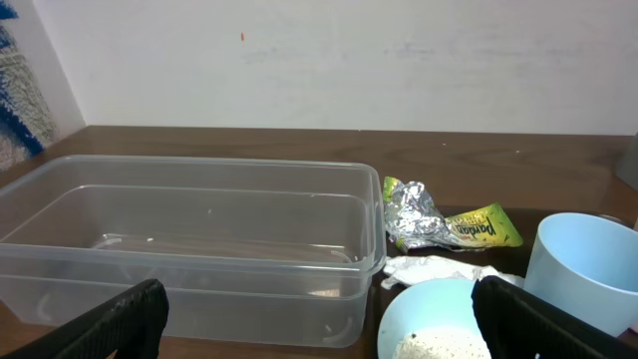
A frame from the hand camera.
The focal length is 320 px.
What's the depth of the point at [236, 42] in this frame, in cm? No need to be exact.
56 cm
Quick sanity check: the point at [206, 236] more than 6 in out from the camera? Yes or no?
Yes
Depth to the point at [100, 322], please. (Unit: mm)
67 mm
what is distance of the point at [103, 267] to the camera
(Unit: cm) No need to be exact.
21 cm
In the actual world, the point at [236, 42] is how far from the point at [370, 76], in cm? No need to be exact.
24 cm
